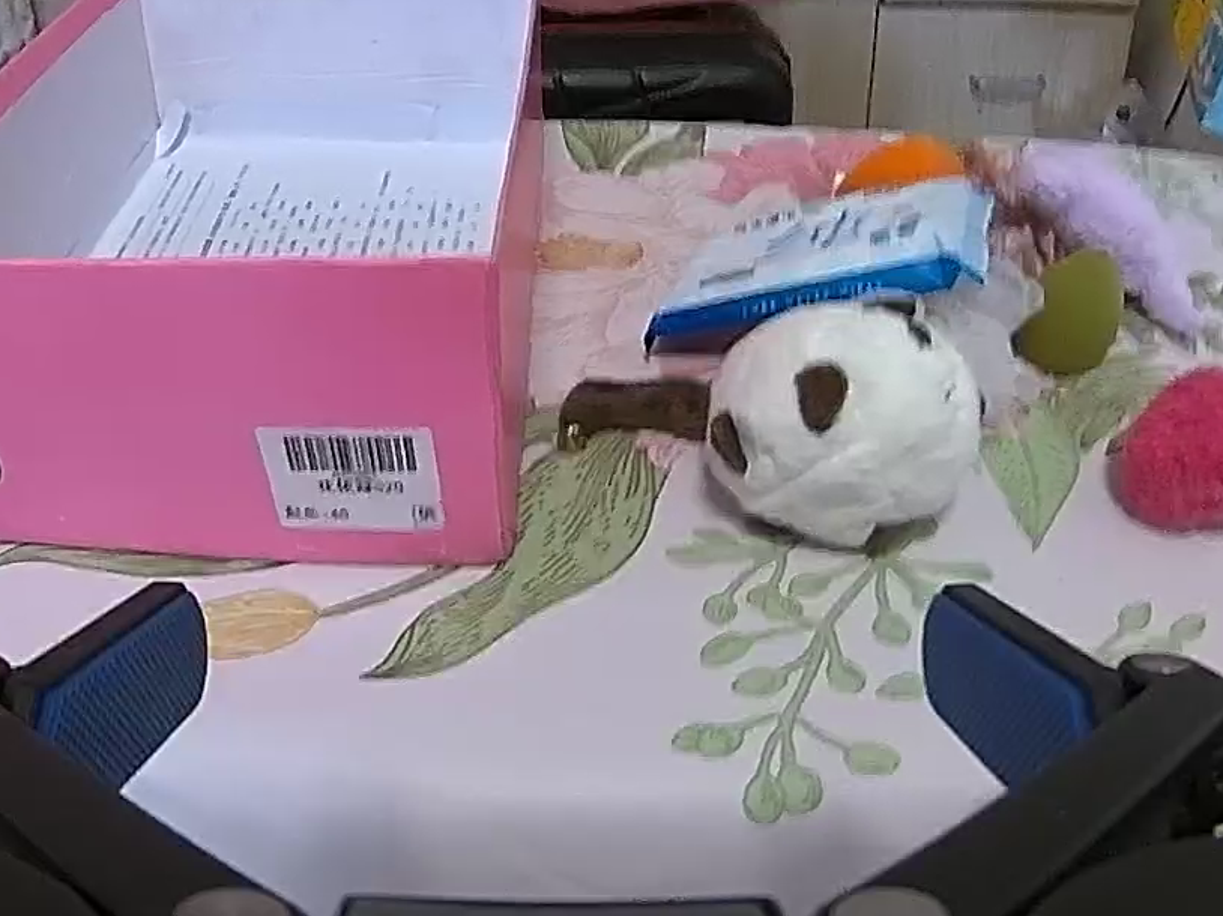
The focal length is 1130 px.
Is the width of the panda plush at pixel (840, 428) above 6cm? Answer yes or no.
Yes
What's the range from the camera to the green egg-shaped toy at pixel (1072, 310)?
Somewhere near 39.3cm.
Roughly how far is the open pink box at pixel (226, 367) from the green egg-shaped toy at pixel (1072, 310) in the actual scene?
The distance is about 30.2cm.
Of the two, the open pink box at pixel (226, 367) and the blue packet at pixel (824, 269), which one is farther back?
The more distant is the blue packet.
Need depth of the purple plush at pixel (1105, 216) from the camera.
41.4cm or so.
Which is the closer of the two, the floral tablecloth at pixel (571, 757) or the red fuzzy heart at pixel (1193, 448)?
The floral tablecloth, it seems.
